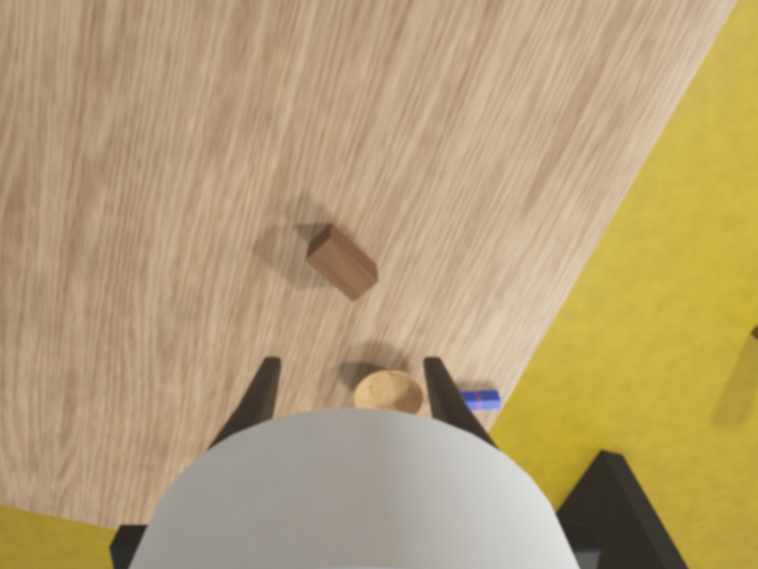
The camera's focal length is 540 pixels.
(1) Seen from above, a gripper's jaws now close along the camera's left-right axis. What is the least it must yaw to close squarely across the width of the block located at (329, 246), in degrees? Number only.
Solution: 39
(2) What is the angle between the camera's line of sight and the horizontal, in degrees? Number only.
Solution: 61
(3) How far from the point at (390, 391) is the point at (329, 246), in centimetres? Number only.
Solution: 21
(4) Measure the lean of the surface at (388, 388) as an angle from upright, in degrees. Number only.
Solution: 90
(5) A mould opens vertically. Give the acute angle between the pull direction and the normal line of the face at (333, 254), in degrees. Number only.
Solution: 1
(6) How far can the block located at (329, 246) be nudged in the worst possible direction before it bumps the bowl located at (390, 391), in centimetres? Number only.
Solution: 10
